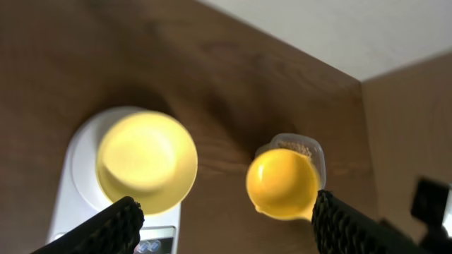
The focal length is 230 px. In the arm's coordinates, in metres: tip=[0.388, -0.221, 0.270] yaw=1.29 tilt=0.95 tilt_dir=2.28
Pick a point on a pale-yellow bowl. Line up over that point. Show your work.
Pale-yellow bowl: pixel (146, 166)
Going straight down, the gripper lands at: (102, 198)
Gap right in the picture ≈ 0.040 m
Gap up in the picture ≈ 0.041 m
Picture right, in the arm's axes = (cos(yaw), sin(yaw)) = (cos(1.29), sin(1.29)) = (0.277, 0.961)
Picture up, in the arm's axes = (-sin(yaw), cos(yaw)) = (-0.961, 0.277)
Move = gap right * picture right + gap up * picture up = 0.040 * (0.277, 0.961) + 0.041 * (-0.961, 0.277) = (-0.028, 0.050) m
New position = tip + move = (0.388, -0.221) + (-0.028, 0.050) = (0.360, -0.171) m
Distance to move = sqrt((-0.028)^2 + 0.050^2) = 0.057 m
Lined up to begin with (within 0.02 m)? 0.057 >= 0.02, so no
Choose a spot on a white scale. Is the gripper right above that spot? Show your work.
White scale: pixel (82, 200)
Going straight down, the gripper lands at: (102, 198)
Gap right in the picture ≈ -0.025 m
Gap up in the picture ≈ -0.003 m
Picture right, in the arm's axes = (cos(yaw), sin(yaw)) = (cos(1.29), sin(1.29)) = (0.277, 0.961)
Picture up, in the arm's axes = (-sin(yaw), cos(yaw)) = (-0.961, 0.277)
Move = gap right * picture right + gap up * picture up = -0.025 * (0.277, 0.961) + (-0.003) * (-0.961, 0.277) = (-0.004, -0.025) m
New position = tip + move = (0.388, -0.221) + (-0.004, -0.025) = (0.384, -0.246) m
Distance to move = sqrt((-0.004)^2 + (-0.025)^2) = 0.025 m
Lined up (within 0.02 m)? 0.025 >= 0.02, so no
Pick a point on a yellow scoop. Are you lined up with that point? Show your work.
Yellow scoop: pixel (283, 183)
Going straight down, the gripper lands at: (102, 198)
Gap right in the picture ≈ 0.123 m
Gap up in the picture ≈ 0.017 m
Picture right, in the arm's axes = (cos(yaw), sin(yaw)) = (cos(1.29), sin(1.29)) = (0.277, 0.961)
Picture up, in the arm's axes = (-sin(yaw), cos(yaw)) = (-0.961, 0.277)
Move = gap right * picture right + gap up * picture up = 0.123 * (0.277, 0.961) + 0.017 * (-0.961, 0.277) = (0.018, 0.123) m
New position = tip + move = (0.388, -0.221) + (0.018, 0.123) = (0.406, -0.098) m
Distance to move = sqrt(0.018^2 + 0.123^2) = 0.124 m
Lined up (within 0.02 m)? 0.124 >= 0.02, so no
